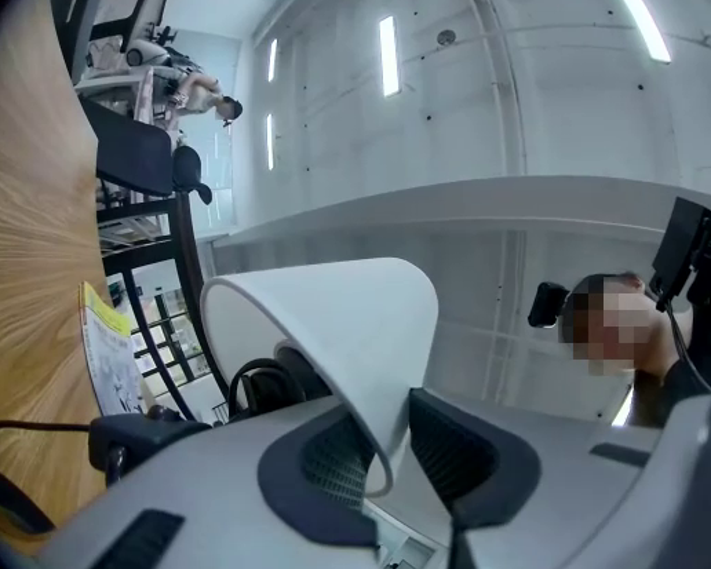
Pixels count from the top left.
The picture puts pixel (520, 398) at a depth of 1.99 m.
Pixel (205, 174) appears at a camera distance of 3.84 m.
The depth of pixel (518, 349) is 1.93 m.
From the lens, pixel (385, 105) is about 2.64 m away.
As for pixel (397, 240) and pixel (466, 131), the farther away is pixel (397, 240).
